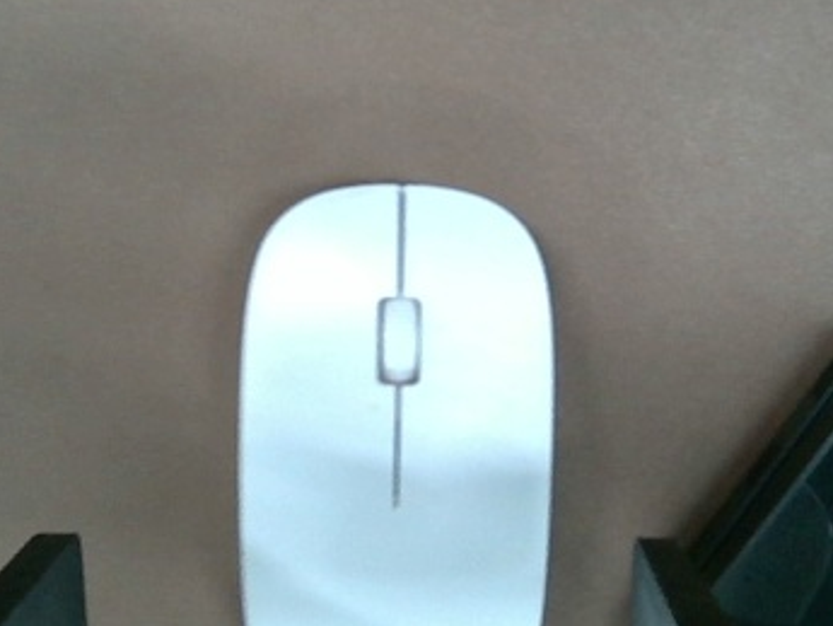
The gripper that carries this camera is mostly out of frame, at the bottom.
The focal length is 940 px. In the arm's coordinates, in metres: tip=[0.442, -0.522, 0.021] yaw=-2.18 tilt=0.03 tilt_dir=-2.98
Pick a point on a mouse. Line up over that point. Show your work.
Mouse: at (397, 354)
Going straight down, the gripper lands at: (359, 608)
Error right in the picture ~ 0.007 m
Error up in the picture ~ 0.045 m
Picture right, in the arm's axes = (cos(yaw), sin(yaw)) = (cos(-2.18), sin(-2.18)) = (-0.572, -0.820)
Picture up, in the arm's axes = (-sin(yaw), cos(yaw)) = (0.820, -0.572)
Move = error right * picture right + error up * picture up = 0.007 * (-0.572, -0.820) + 0.045 * (0.820, -0.572) = (0.033, -0.031) m
Goal = tip + move = (0.442, -0.522) + (0.033, -0.031) = (0.475, -0.553) m
Length of the move = sqrt(0.033**2 + (-0.031)**2) = 0.045 m
Lined up already (within 0.02 m)? 0.045 >= 0.02, so no
